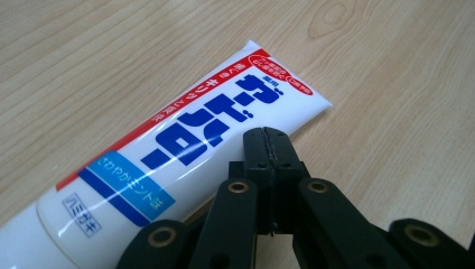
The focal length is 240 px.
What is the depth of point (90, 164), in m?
0.105
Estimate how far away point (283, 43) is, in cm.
16.1
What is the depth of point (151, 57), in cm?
14.8
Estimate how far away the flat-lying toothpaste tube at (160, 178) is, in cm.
9.5
